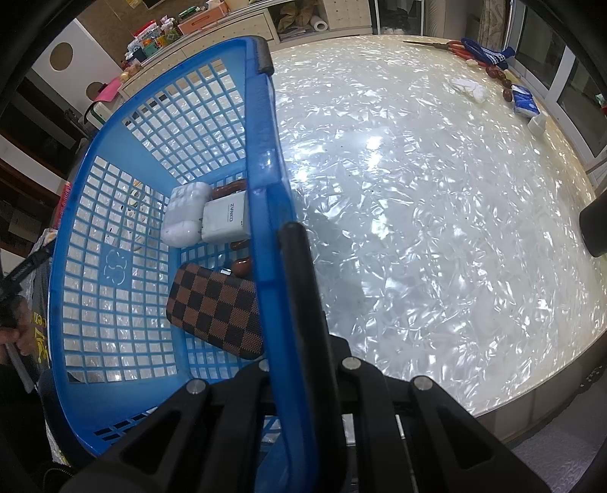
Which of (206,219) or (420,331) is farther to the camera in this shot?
(206,219)

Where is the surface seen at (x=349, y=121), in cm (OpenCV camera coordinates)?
(4.9, -15.2, 22.6)

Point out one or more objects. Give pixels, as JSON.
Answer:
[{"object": "blue packet", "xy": [525, 101]}]

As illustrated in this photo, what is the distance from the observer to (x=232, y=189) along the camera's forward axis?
200 millimetres

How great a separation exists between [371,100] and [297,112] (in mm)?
93

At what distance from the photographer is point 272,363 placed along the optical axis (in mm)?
55

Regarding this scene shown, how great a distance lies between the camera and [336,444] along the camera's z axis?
0.147 feet

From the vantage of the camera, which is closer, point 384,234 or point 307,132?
point 384,234

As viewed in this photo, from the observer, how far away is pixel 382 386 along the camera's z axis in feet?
0.215

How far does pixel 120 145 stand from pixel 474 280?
13.46 inches

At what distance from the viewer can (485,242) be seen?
0.160 meters

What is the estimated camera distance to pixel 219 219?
178 millimetres

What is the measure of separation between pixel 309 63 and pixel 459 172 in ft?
0.961

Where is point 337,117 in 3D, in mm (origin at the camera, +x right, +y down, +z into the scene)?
(36, -161, 232)

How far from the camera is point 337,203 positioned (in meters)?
0.201

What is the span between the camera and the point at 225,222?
0.572 feet

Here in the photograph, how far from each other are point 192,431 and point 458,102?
1.232 feet

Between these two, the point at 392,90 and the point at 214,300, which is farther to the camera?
the point at 392,90
